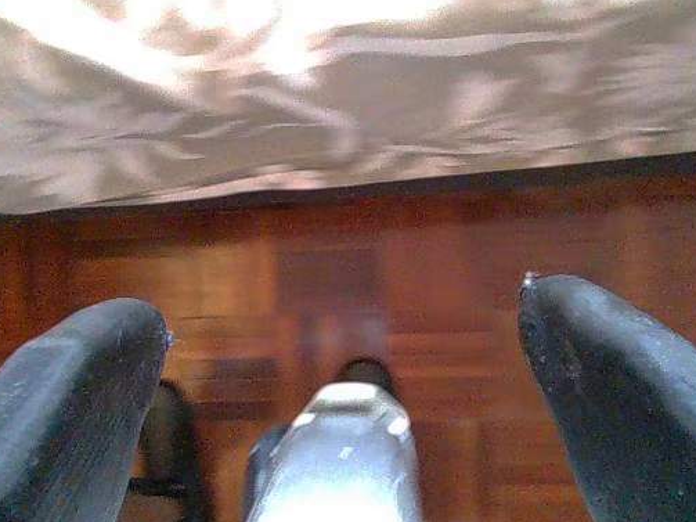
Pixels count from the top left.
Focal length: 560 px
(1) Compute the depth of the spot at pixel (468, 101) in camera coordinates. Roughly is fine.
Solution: 0.36 meters.
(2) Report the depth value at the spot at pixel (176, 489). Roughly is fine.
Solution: 0.63 meters.
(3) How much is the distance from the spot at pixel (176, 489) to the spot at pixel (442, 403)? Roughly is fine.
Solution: 0.33 meters.
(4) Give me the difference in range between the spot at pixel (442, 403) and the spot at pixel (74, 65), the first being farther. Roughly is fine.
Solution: 0.37 meters.
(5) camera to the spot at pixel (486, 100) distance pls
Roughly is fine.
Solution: 0.35 meters.
